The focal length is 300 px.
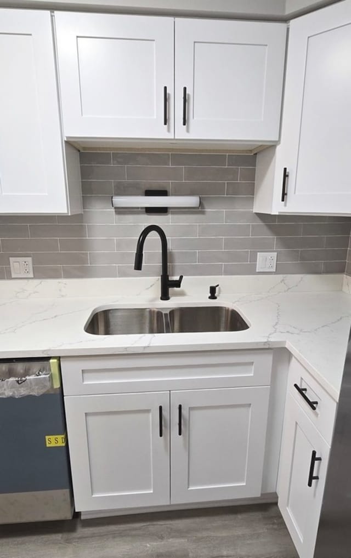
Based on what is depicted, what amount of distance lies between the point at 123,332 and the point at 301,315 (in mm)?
908

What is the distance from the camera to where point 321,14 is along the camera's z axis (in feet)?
3.76

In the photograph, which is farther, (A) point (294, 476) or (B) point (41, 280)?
(B) point (41, 280)

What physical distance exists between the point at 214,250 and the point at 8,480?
1421 millimetres

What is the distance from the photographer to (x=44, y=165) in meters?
1.26

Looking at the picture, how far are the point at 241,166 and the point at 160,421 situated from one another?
131 centimetres

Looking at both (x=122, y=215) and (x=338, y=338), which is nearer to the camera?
(x=338, y=338)

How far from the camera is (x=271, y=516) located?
145cm

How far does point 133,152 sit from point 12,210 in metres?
0.65

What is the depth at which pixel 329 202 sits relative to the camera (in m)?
1.26

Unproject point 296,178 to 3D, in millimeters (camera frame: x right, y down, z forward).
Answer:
(527, -439, 1317)

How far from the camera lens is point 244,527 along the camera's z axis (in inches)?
55.1

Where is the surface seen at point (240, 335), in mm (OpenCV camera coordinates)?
(262, 229, 1217)

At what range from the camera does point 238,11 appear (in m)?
1.18

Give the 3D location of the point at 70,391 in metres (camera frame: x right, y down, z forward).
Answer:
(-0.41, 0.44, 1.18)

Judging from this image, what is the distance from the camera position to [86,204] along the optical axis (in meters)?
1.58

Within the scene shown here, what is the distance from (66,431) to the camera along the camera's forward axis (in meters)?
1.23

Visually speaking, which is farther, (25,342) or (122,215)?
(122,215)

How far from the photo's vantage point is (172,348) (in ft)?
3.80

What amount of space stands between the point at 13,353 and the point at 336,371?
1116 millimetres

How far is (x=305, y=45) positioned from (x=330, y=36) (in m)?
0.09
